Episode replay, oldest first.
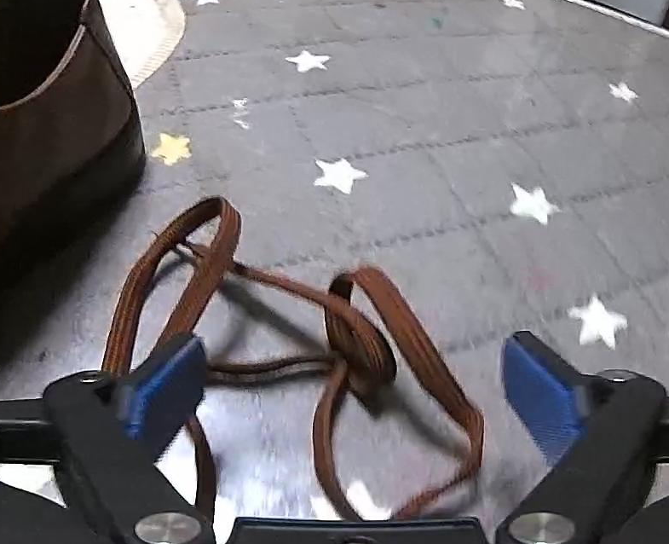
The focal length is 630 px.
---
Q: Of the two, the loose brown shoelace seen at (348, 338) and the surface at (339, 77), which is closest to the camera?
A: The loose brown shoelace seen at (348, 338)
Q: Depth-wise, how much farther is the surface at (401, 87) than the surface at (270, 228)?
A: Approx. 3.2 inches
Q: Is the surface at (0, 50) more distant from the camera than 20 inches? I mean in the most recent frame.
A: No
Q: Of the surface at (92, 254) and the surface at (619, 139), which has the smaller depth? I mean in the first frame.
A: The surface at (92, 254)
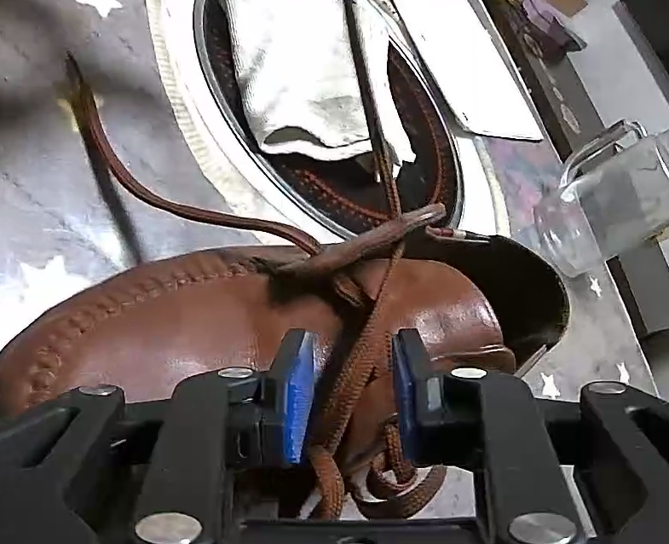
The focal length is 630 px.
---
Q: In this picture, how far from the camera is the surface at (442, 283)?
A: Approx. 8.4 inches
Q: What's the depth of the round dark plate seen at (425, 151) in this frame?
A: Approx. 17.5 inches
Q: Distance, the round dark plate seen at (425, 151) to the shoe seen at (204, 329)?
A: Approx. 11.7 inches
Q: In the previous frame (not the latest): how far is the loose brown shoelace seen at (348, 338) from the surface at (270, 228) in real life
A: Approx. 2.8 inches
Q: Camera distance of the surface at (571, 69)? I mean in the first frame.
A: Approx. 14.1 inches
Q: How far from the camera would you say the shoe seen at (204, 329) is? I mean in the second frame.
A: Approx. 7.3 inches
